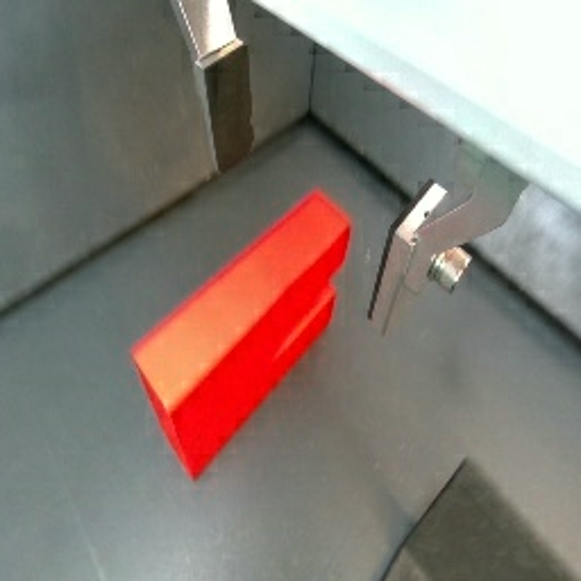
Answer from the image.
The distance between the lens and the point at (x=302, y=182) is 273 millimetres.
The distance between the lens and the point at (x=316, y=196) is 172 millimetres.
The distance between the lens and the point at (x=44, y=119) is 201 millimetres.
